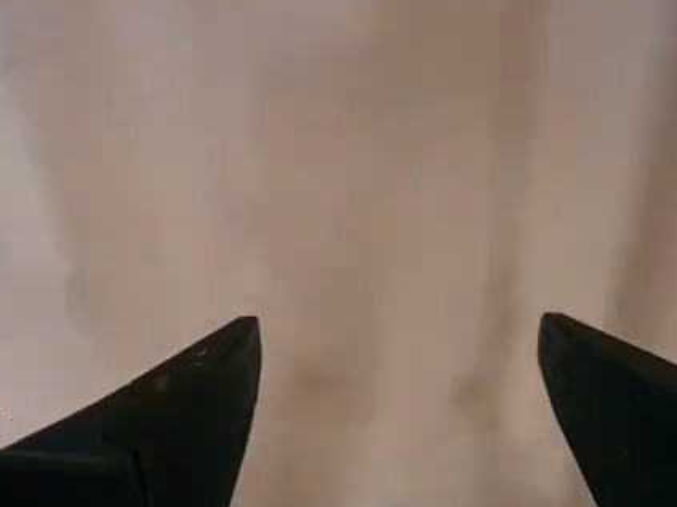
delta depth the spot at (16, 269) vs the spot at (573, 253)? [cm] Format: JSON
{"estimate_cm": 4.3}

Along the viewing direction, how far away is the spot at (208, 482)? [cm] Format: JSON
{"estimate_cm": 7.9}

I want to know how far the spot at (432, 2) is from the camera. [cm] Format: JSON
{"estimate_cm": 16.8}

